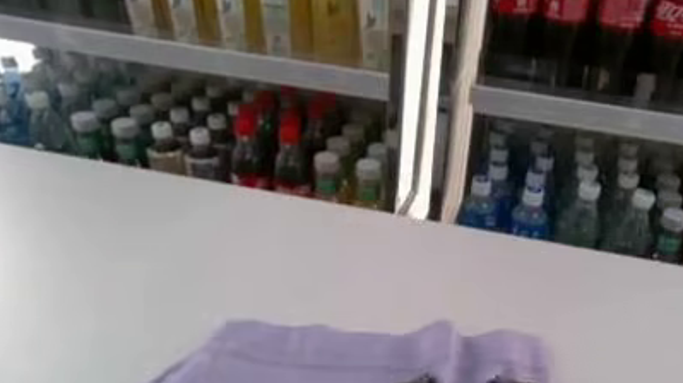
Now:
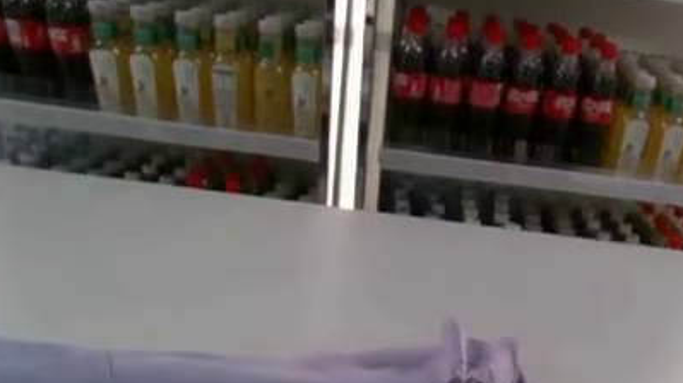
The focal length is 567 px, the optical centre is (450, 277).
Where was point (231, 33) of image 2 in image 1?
out of view
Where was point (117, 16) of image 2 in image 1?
out of view
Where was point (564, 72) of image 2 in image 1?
out of view
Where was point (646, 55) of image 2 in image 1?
out of view
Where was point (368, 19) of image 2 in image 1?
out of view
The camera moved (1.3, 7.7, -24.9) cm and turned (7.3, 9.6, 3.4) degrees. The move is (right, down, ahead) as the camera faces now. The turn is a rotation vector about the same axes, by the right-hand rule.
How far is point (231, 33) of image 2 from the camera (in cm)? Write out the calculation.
Same point in image 1: out of view, so can't triangulate
Estimated depth ~ 100.3 cm
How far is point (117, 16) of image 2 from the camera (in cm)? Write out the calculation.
Same point in image 1: out of view, so can't triangulate
Estimated depth ~ 99.8 cm
